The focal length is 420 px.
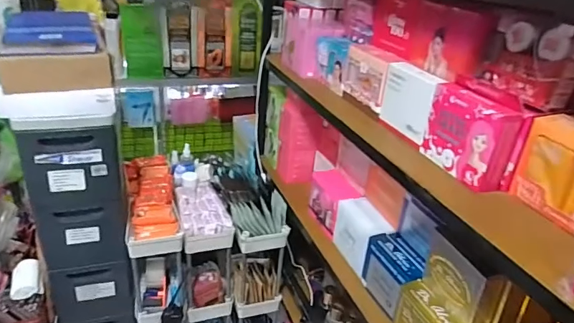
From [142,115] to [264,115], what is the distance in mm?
841

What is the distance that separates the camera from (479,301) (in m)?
0.62

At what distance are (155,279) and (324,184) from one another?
22.31 inches

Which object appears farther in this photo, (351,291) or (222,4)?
(222,4)

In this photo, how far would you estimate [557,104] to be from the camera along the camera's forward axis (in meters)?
0.58

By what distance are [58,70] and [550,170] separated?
34.07 inches

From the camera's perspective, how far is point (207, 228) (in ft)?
3.69

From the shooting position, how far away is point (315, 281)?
4.405ft

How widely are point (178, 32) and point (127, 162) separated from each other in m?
0.78

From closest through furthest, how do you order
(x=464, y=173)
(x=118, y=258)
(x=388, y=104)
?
(x=464, y=173)
(x=388, y=104)
(x=118, y=258)

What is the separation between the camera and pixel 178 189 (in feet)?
4.29

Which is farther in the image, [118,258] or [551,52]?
[118,258]

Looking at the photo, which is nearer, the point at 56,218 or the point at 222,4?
the point at 56,218

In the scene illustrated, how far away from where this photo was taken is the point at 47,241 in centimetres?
100.8

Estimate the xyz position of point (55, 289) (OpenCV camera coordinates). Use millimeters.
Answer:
(-601, 333, 1078)

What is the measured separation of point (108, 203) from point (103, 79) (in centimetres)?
30.0

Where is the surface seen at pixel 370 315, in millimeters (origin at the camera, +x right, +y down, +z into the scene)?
(158, 294, 805)

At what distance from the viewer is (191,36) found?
186.2 centimetres

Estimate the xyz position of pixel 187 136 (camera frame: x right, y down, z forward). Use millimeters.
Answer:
(-509, -128, 2149)

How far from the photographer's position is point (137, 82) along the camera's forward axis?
1922mm

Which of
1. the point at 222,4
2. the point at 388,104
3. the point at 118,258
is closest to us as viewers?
the point at 388,104

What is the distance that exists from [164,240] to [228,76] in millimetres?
1141

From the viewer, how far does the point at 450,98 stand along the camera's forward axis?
0.64m
